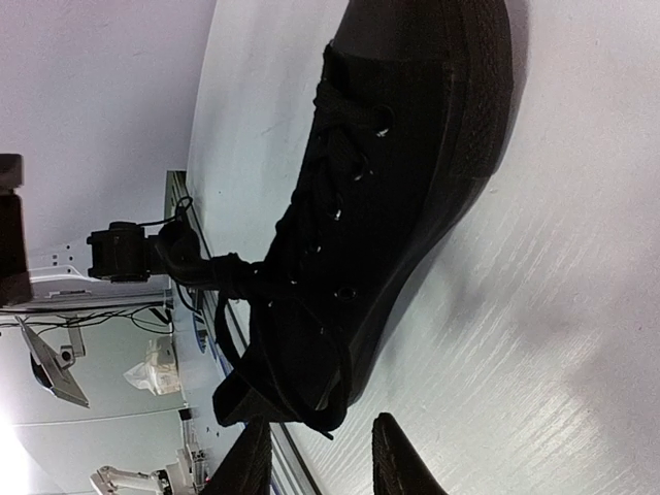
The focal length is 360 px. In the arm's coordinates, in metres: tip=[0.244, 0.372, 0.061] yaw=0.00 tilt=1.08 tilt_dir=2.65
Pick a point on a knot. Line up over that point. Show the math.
Knot: at (234, 273)
Going straight down, the gripper lands at: (467, 372)
Gap right in the picture ≈ -0.053 m
Gap up in the picture ≈ 0.041 m
Picture right, in the arm's axes = (cos(yaw), sin(yaw)) = (cos(0.00), sin(0.00)) = (1.000, 0.000)
Picture up, in the arm's axes = (-sin(yaw), cos(yaw)) = (0.000, 1.000)
Move = gap right · picture right + gap up · picture up = -0.053 · (1.000, 0.000) + 0.041 · (0.000, 1.000) = (-0.053, 0.041) m
New position = tip + move = (0.244, 0.372) + (-0.053, 0.041) = (0.191, 0.413) m
Distance to move = √((-0.053)² + 0.041²) = 0.067 m
Lined up before moving (within 0.02 m)? 0.067 ≥ 0.02, so no
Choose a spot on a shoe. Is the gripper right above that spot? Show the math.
Shoe: at (414, 100)
Going straight down, the gripper lands at: (467, 372)
Gap right in the picture ≈ 0.009 m, after correcting for the viewing angle (in raw pixels, the point is left of the landing spot)
Gap up in the picture ≈ 0.094 m
Picture right, in the arm's axes = (cos(yaw), sin(yaw)) = (cos(0.00), sin(0.00)) = (1.000, 0.000)
Picture up, in the arm's axes = (-sin(yaw), cos(yaw)) = (0.000, 1.000)
Move = gap right · picture right + gap up · picture up = 0.009 · (1.000, 0.000) + 0.094 · (0.000, 1.000) = (0.009, 0.094) m
New position = tip + move = (0.244, 0.372) + (0.009, 0.094) = (0.253, 0.466) m
Distance to move = √(0.009² + 0.094²) = 0.094 m
Lined up (within 0.02 m)? 0.094 ≥ 0.02, so no
